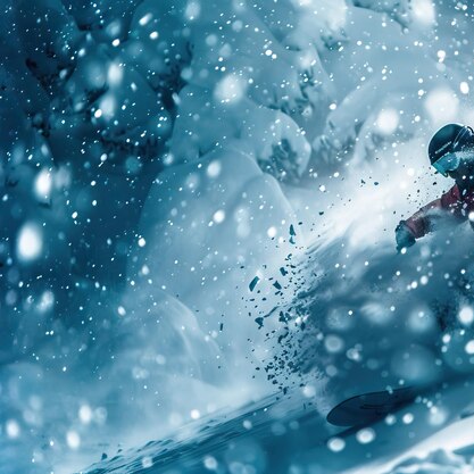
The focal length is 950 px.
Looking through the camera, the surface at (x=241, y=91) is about 18 ft away.
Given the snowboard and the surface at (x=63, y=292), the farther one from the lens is the surface at (x=63, y=292).
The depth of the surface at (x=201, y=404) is 17 ft.
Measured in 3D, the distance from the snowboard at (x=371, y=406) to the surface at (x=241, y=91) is 6 ft.
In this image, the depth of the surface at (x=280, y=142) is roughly 18 ft.
